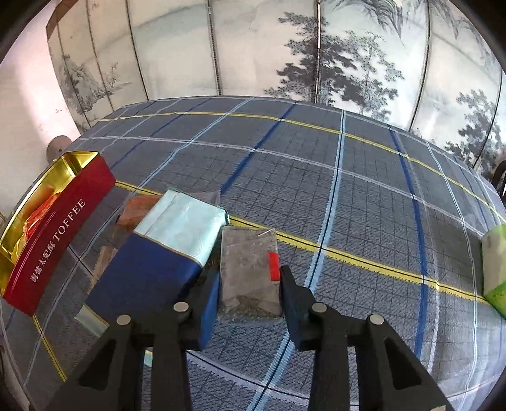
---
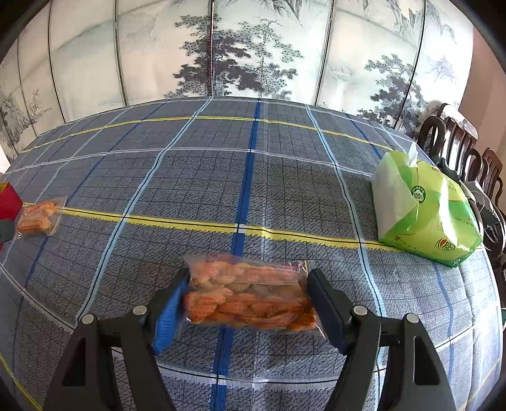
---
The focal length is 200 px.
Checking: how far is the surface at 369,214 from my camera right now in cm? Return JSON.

{"value_cm": 16.8}

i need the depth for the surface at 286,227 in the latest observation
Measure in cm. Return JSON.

{"value_cm": 15.0}

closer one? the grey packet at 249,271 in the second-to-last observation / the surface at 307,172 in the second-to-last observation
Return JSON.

{"value": "grey packet at 249,271 in the second-to-last observation"}

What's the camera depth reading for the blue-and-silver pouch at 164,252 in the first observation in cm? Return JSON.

{"value_cm": 10.3}

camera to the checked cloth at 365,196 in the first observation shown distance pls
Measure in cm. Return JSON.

{"value_cm": 17.8}

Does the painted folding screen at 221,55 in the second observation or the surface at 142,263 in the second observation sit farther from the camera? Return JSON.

{"value": "painted folding screen at 221,55 in the second observation"}

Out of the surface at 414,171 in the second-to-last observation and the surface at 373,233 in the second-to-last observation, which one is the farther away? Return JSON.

{"value": "surface at 414,171 in the second-to-last observation"}

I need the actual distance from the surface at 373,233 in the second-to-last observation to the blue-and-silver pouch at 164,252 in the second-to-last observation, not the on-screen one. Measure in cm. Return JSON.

{"value_cm": 16.3}

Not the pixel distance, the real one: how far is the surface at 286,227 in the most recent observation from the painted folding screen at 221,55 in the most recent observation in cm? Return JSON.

{"value_cm": 80.7}

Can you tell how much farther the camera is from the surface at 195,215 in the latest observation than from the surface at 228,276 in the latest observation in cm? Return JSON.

{"value_cm": 5.3}

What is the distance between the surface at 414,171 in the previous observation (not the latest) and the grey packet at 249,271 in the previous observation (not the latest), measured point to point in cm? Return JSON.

{"value_cm": 27.5}

